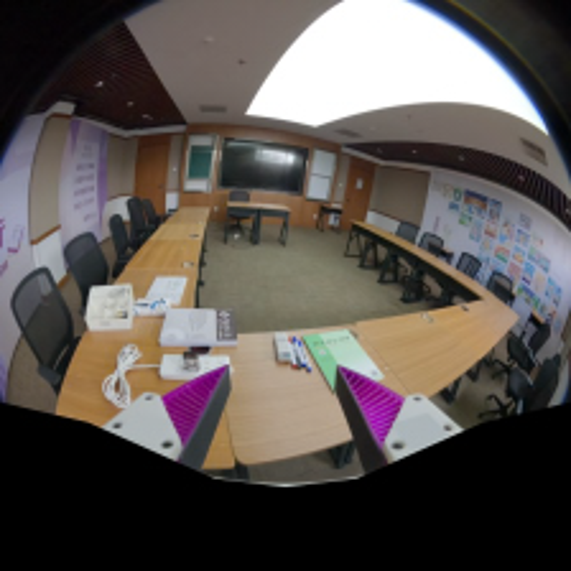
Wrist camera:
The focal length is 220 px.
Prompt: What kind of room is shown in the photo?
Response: A meeting or training room

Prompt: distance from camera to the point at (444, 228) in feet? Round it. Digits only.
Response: 13

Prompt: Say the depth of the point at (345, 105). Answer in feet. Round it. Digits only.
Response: 8

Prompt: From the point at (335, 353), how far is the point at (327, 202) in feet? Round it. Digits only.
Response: 20

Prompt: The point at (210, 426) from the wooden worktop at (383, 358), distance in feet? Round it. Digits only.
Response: 3

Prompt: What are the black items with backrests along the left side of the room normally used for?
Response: Sitting on

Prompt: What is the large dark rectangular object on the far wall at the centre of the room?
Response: A display screen

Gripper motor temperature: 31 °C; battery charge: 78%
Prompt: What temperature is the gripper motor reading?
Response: The gripper motor is reading 31 °C.

